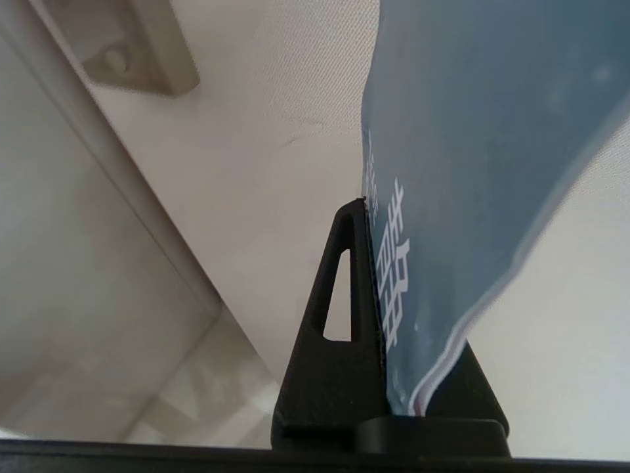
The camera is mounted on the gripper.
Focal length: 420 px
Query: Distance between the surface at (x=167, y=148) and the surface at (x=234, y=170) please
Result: 6.2 centimetres.
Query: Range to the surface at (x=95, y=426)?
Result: 87.2 centimetres.
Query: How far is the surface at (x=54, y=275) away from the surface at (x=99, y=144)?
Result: 22.7 centimetres.
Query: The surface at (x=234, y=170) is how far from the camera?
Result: 32.1 centimetres.
